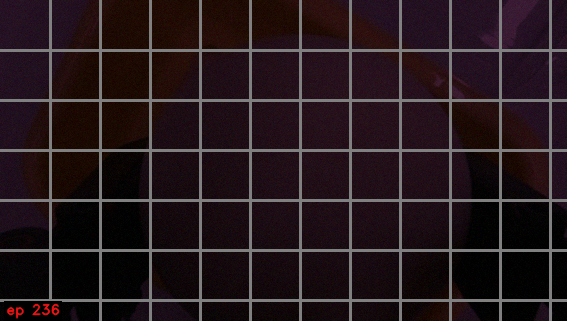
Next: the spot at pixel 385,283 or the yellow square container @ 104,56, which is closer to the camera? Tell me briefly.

Going with the spot at pixel 385,283.

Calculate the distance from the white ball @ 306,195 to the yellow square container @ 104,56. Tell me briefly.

Straight line: 7.4 cm.

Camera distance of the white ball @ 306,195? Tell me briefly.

Looks like 6.7 cm.

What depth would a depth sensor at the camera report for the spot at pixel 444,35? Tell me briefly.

Around 12.8 cm.

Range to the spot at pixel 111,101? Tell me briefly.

About 11.6 cm.

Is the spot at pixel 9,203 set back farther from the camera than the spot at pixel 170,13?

Yes.

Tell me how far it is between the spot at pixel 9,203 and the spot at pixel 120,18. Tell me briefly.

Close to 10.0 cm.

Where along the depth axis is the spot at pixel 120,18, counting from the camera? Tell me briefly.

About 9.9 cm.

